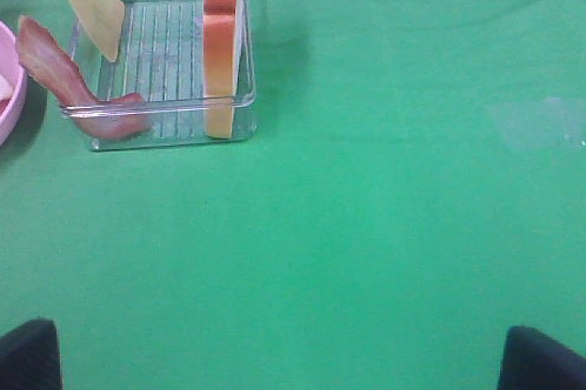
Sharing only one half of the picture, left or right, which half would mostly show the bacon at 46,62?
=> left
If the two vertical halves of the frame changed places, would the bacon at 46,62 be found to the right of the centre line?
=> yes
